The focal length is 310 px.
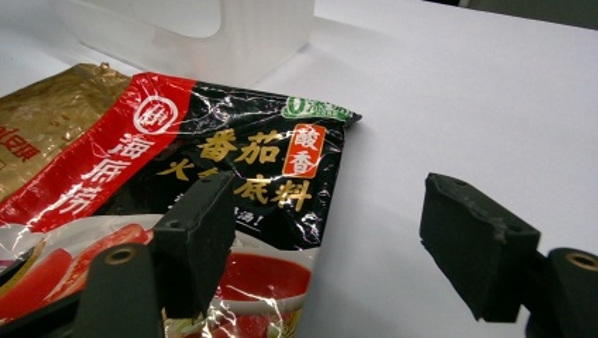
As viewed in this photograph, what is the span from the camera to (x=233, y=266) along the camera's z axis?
111 mm

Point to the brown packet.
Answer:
[54, 111]

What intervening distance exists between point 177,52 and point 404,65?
178 mm

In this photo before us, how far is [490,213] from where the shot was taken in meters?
0.070

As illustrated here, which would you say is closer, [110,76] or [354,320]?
[354,320]

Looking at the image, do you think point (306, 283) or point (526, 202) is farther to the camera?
point (526, 202)

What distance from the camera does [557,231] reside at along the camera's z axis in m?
0.147

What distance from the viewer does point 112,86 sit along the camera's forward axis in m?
0.194

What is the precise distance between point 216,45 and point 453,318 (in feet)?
0.662

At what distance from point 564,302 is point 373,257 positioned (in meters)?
0.096

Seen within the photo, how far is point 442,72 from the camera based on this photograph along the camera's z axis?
9.68 inches

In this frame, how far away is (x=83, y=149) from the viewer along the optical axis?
0.152 m

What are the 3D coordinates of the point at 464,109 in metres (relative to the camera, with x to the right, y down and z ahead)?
(0.117, -0.043, 0.213)

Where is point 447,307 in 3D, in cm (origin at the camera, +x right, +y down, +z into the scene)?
(6.3, 5.8, 12.7)

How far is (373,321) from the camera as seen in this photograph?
12.5 centimetres

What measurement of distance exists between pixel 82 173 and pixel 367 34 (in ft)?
0.865

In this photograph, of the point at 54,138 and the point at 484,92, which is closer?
the point at 54,138

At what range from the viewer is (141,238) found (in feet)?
0.369

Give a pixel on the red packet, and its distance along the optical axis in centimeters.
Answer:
(267, 168), 14.7 centimeters
